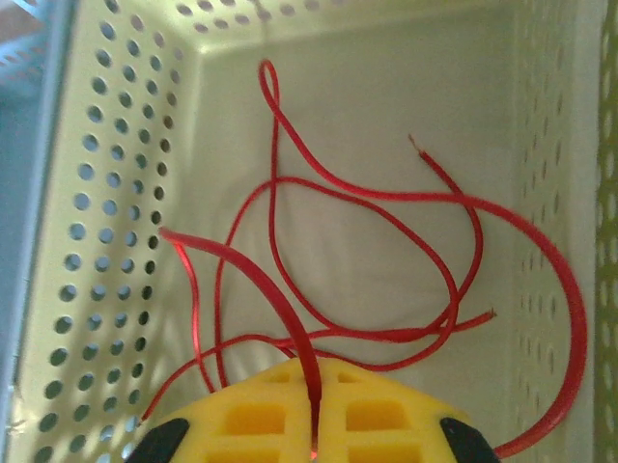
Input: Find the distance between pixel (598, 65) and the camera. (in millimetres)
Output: The camera is 97 mm from pixel (598, 65).
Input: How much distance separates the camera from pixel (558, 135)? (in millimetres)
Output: Estimated at 111 mm.
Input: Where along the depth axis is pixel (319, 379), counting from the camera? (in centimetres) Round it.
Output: Estimated at 7 cm.
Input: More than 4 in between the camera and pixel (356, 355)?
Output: Yes.
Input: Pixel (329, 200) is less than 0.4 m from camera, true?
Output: Yes.
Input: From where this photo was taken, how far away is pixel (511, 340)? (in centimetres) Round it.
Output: I'd estimate 16 cm.
